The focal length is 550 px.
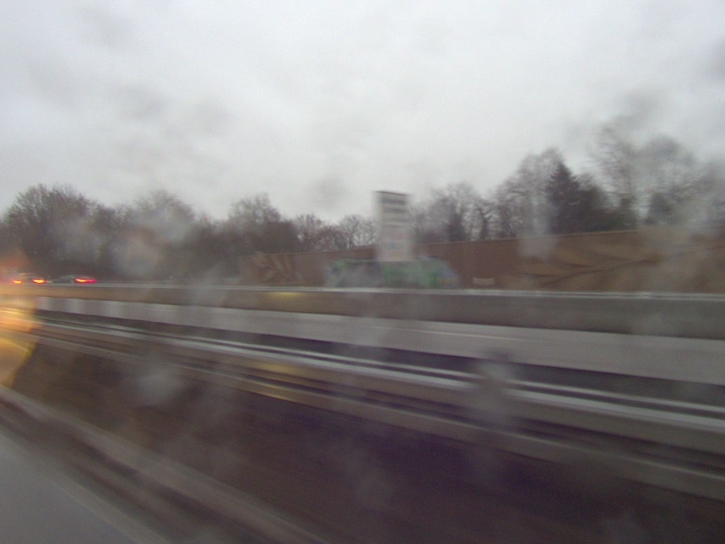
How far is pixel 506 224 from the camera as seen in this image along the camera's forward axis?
162 ft

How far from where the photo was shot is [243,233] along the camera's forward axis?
7370 centimetres

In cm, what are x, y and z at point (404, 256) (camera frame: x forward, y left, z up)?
(2579, -203, 72)

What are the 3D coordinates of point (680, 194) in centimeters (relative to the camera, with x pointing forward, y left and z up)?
(5055, -3040, 722)

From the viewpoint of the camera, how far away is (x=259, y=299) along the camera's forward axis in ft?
108

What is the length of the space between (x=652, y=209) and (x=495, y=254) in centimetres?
2903

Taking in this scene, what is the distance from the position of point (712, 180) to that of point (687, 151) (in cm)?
719

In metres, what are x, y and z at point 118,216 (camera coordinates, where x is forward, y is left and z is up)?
(76.50, 32.76, 7.31)

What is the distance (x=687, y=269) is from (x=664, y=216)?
32.3 meters

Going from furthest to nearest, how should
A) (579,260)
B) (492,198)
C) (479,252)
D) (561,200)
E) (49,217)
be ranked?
(49,217) → (561,200) → (492,198) → (479,252) → (579,260)

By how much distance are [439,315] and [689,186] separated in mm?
57431

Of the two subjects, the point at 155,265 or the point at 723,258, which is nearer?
the point at 723,258

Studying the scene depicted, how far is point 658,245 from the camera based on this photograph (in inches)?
919

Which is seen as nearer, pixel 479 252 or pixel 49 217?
pixel 479 252

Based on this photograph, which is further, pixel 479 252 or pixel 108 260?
pixel 108 260

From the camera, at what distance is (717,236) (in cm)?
2146

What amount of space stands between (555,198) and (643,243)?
40.0m

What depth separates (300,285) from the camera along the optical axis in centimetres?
4459

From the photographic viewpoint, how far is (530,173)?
220 feet

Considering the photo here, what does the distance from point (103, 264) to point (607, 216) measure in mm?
62314

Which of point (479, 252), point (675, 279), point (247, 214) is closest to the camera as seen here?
point (675, 279)

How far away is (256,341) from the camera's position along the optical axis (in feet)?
35.1

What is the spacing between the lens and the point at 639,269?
78.8ft
